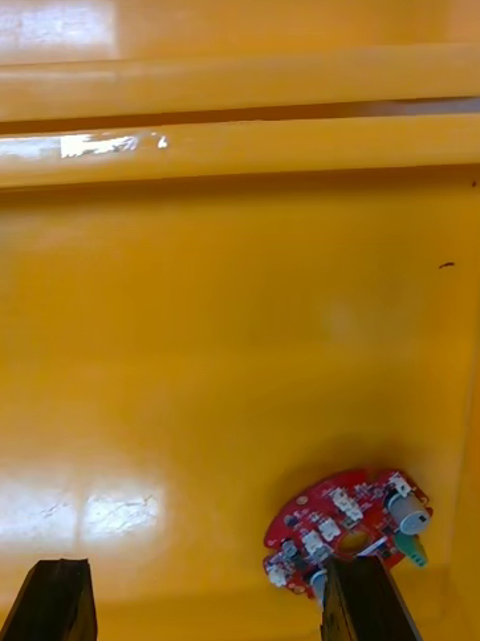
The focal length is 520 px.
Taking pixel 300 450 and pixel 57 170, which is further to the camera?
pixel 300 450

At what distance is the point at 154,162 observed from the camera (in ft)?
0.515

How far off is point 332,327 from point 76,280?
0.120 metres

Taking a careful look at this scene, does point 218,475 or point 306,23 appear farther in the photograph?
point 218,475

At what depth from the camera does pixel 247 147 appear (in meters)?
0.159

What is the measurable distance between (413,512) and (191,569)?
123mm

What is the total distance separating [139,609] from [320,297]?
20.3 centimetres

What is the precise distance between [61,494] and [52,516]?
1.5 cm

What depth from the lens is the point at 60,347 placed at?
0.776ft

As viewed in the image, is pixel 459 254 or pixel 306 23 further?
pixel 459 254

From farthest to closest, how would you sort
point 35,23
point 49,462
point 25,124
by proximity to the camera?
point 49,462 → point 35,23 → point 25,124

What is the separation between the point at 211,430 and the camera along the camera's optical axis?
0.852 ft

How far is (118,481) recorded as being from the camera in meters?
0.262

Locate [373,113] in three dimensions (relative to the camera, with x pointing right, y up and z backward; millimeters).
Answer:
(41, 63, -162)

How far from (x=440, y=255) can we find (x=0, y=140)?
0.191m

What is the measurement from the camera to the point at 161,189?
22.1 centimetres

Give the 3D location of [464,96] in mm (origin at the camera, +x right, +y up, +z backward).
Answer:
(68, 68, -162)

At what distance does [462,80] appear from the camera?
0.160m

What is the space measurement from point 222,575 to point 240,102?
0.246m

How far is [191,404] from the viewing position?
9.99 inches

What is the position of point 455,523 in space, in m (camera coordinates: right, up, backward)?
(0.121, -0.114, -0.295)

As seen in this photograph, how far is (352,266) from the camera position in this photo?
0.796ft

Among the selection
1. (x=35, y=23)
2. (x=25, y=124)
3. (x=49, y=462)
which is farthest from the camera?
(x=49, y=462)
